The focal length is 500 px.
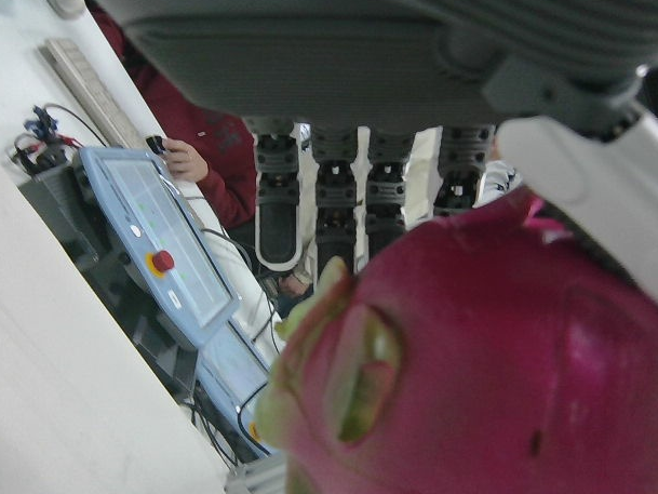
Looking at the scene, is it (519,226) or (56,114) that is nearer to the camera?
(519,226)

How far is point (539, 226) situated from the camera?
0.318 feet

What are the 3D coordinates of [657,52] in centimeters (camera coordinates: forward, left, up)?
(6.5, -4.3, 2.5)

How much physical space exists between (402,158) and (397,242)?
0.105 meters

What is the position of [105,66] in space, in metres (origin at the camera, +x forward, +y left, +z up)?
(1.027, 0.457, 0.369)

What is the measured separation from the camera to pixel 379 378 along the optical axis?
0.092m

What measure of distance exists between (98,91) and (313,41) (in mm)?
909

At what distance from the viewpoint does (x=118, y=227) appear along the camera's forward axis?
1.963ft

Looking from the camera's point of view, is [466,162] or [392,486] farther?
[466,162]

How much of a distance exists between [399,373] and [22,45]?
0.917 metres

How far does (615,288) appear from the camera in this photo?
86mm

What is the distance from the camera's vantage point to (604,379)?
0.082 m

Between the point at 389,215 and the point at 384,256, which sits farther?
the point at 389,215

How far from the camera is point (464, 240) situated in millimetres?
98

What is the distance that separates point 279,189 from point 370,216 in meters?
0.043

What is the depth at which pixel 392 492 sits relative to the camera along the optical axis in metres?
0.091

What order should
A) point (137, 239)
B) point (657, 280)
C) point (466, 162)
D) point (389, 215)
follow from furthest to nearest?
1. point (137, 239)
2. point (389, 215)
3. point (466, 162)
4. point (657, 280)

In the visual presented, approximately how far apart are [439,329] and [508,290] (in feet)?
0.046

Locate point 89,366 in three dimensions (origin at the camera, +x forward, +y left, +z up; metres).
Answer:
(0.428, 0.205, -0.103)

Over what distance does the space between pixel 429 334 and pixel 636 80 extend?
0.051m

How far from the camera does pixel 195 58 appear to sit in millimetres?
83

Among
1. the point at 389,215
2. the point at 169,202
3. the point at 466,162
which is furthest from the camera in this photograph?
the point at 169,202

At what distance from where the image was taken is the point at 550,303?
0.282ft
